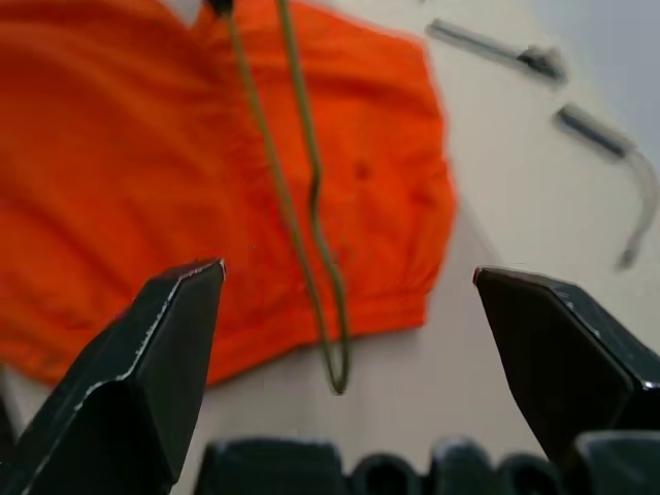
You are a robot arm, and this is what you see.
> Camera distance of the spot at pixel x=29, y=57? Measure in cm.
27.1
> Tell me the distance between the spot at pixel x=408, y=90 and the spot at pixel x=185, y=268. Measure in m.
0.342
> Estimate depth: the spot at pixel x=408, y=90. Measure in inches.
14.8
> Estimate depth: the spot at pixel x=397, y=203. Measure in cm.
33.0
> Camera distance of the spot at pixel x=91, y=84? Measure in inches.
11.2
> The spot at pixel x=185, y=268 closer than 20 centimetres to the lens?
Yep
